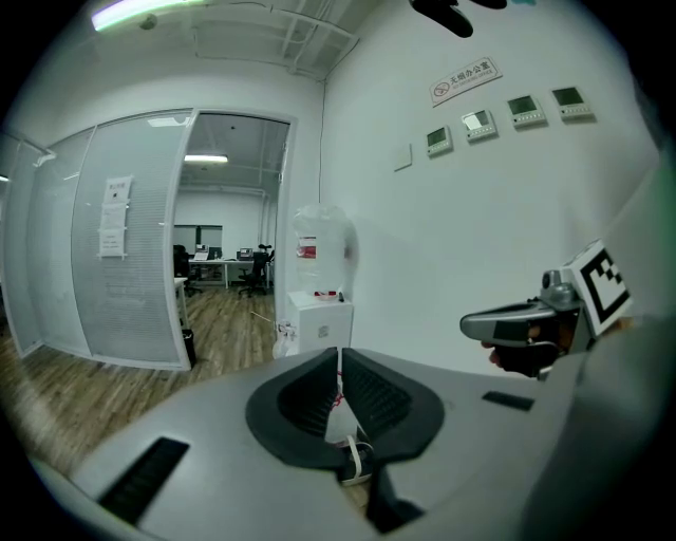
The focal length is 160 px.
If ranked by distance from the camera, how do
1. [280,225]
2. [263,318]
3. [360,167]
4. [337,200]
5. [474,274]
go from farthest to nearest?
1. [263,318]
2. [280,225]
3. [337,200]
4. [360,167]
5. [474,274]

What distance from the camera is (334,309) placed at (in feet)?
2.45

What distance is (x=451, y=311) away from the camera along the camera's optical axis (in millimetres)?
381

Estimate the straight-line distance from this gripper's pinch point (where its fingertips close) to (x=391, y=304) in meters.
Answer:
0.52

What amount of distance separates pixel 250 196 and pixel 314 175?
145.75 inches

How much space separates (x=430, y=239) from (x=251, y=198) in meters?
4.80

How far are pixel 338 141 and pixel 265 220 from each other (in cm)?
380.6

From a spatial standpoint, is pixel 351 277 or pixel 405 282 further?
pixel 351 277

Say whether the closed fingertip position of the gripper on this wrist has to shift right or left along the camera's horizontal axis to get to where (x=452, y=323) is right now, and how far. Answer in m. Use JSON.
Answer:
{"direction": "right", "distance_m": 0.312}

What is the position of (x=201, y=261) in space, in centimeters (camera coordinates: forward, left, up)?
(350.8, 365.0, 24.4)

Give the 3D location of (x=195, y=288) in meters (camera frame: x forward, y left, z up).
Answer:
(3.315, 3.661, -0.477)

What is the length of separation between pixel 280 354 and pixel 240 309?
213.5 centimetres

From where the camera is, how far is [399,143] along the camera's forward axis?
502 millimetres

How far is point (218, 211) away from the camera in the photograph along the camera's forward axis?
369.8 centimetres

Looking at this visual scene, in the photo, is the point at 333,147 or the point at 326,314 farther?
the point at 333,147

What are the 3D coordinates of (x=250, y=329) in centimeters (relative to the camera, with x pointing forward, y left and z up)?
(200.1, 121.3, -82.2)

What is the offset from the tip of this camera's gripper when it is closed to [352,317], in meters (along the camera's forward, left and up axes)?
(0.695, -0.068, -0.190)

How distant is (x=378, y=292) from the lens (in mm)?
651

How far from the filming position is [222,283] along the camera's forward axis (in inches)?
157.95

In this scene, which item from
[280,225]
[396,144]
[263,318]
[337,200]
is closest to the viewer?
[396,144]

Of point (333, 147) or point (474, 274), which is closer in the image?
point (474, 274)

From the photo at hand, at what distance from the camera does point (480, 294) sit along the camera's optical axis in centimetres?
31.6

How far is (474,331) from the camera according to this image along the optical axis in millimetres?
129

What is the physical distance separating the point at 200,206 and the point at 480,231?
554.6 cm

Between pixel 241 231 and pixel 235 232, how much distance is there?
0.18 m

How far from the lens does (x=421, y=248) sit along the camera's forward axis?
469 millimetres

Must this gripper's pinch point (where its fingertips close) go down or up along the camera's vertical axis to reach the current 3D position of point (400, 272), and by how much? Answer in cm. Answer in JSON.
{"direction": "up", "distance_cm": 4.8}
